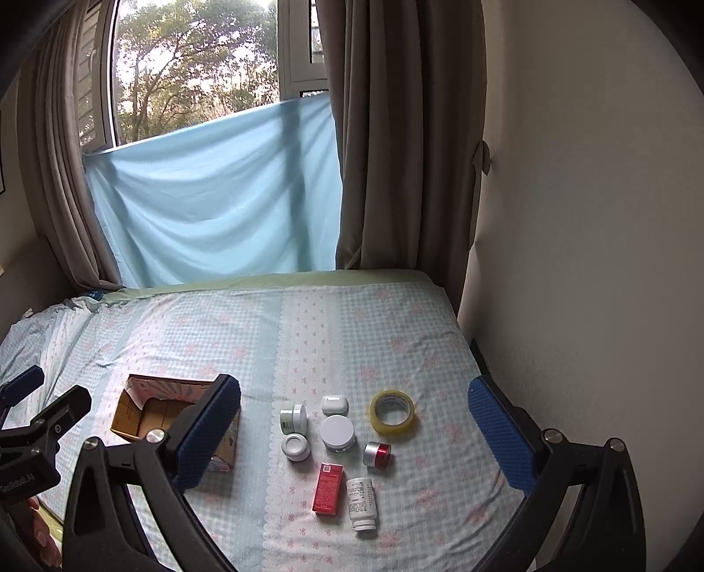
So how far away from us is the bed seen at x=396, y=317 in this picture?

77.7 cm from the camera.

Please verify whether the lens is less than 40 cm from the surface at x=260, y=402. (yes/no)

no

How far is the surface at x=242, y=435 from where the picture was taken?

It's about 51.7 cm away.

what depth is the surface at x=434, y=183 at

I'd say 79.3 cm.

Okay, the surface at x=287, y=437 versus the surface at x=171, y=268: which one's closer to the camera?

the surface at x=287, y=437

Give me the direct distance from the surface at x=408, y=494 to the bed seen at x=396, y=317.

48.9 cm or so.

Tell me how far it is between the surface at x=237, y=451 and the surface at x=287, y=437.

I'd say 13.4 cm.

